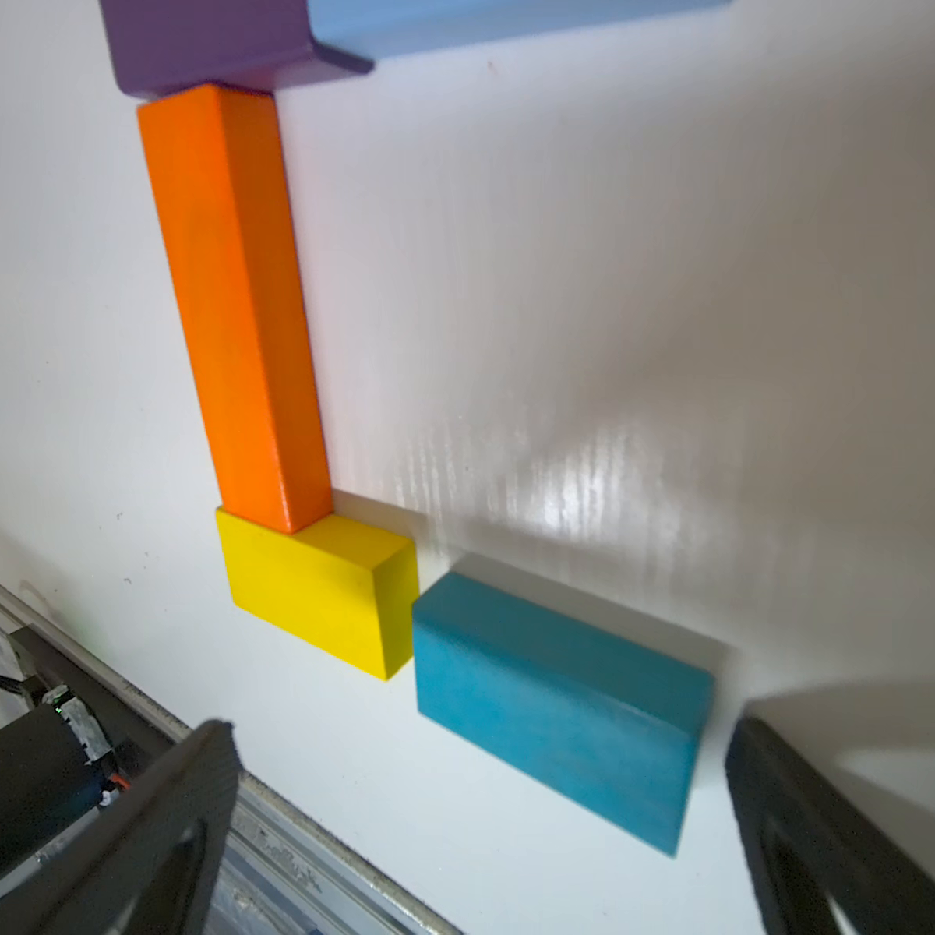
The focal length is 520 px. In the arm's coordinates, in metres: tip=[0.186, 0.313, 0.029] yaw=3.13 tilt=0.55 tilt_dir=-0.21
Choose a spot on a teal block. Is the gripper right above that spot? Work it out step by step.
Teal block: pixel (555, 703)
Where the gripper would land: (503, 719)
Error right in the image ≈ 0.011 m
Error up in the image ≈ 0.009 m
Image right, in the arm's axes = (cos(yaw), sin(yaw)) = (cos(3.13), sin(3.13)) = (-1.000, 0.012)
Image up, in the arm's axes = (-sin(yaw), cos(yaw)) = (-0.012, -1.000)
Move = error right · image right + error up · image up = 0.011 · (-1.000, 0.012) + 0.009 · (-0.012, -1.000) = (-0.011, -0.009) m
New position = tip + move = (0.186, 0.313) + (-0.011, -0.009) = (0.175, 0.304) m
Length of the move = √((-0.011)² + (-0.009)²) = 0.014 m
Lined up (within 0.02 m)? 0.014 < 0.02, so yes
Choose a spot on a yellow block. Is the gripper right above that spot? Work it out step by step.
Yellow block: pixel (319, 590)
Where the gripper would land: (503, 719)
Error right in the image ≈ -0.052 m
Error up in the image ≈ 0.008 m
Image right, in the arm's axes = (cos(yaw), sin(yaw)) = (cos(3.13), sin(3.13)) = (-1.000, 0.012)
Image up, in the arm's axes = (-sin(yaw), cos(yaw)) = (-0.012, -1.000)
Move = error right · image right + error up · image up = -0.052 · (-1.000, 0.012) + 0.008 · (-0.012, -1.000) = (0.052, -0.009) m
New position = tip + move = (0.186, 0.313) + (0.052, -0.009) = (0.238, 0.304) m
Length of the move = √(0.052² + (-0.009)²) = 0.053 m
Lined up (within 0.02 m)? 0.053 ≥ 0.02, so no
